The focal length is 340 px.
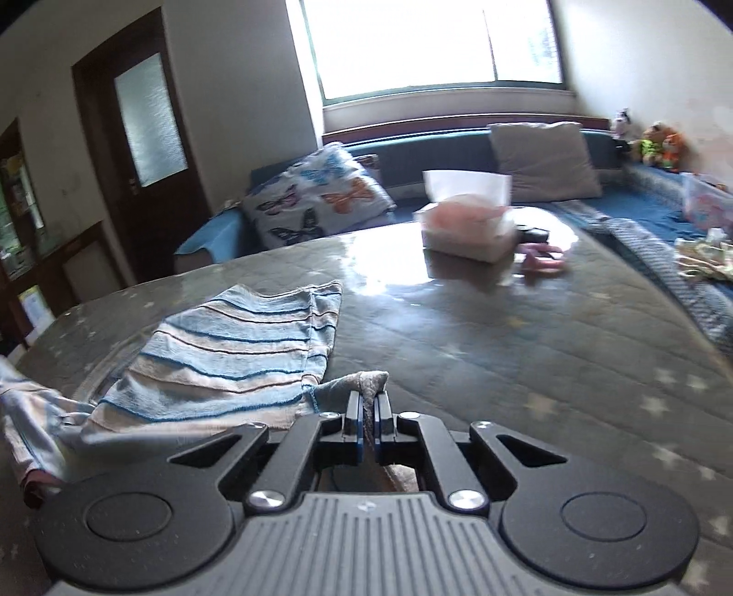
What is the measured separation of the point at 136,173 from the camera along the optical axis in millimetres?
1939

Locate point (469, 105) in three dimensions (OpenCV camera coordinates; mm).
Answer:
(745, -1572, 2083)

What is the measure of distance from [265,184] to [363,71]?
1.355 meters

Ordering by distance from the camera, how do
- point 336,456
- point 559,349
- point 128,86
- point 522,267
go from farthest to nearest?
point 128,86 → point 522,267 → point 559,349 → point 336,456

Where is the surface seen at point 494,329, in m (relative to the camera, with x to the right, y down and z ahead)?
(0.117, 0.011, 0.303)

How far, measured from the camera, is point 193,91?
148.0 centimetres

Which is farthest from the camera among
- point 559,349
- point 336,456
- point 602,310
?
point 602,310

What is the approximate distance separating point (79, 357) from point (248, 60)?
183.5cm

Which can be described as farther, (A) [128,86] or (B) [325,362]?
(A) [128,86]

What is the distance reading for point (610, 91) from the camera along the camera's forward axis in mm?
1486

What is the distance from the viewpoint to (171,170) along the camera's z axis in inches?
78.70

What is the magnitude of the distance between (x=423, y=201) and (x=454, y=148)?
34.6cm

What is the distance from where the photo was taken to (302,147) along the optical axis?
68.82 inches

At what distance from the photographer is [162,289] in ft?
1.863

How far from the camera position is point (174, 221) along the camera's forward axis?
2066 mm

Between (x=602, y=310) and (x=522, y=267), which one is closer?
(x=602, y=310)

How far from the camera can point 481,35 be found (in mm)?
1836

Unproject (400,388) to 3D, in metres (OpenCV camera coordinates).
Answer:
(0.026, 0.055, 0.267)

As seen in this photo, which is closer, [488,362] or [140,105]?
[488,362]

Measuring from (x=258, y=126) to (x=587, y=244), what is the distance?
185.2cm

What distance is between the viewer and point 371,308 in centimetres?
37.3

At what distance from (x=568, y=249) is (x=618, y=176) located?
1866mm

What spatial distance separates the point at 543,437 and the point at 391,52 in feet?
8.893
